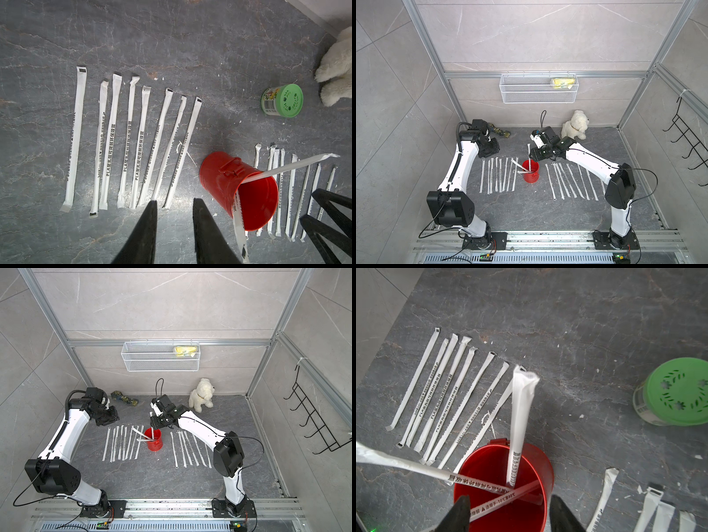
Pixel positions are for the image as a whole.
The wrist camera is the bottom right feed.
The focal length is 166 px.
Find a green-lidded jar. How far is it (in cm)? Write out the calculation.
Position in the image: (683, 391)
Opposite edges: (681, 357), (681, 426)
Span in pixels = 426 - 357 = 69 px
True span ≈ 6.9 cm
Depth = focal length × true span / span in pixels = 166 × 6.9 / 69 = 16.6 cm
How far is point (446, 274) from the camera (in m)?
0.380
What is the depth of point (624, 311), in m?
0.254
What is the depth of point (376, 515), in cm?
33.4
